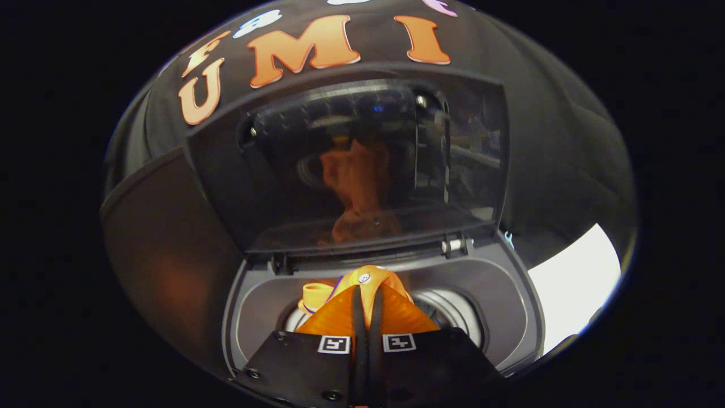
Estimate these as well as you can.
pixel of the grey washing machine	x=504, y=283
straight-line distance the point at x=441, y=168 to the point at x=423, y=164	2cm
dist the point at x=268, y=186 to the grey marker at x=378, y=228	grey marker not visible
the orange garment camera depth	9cm
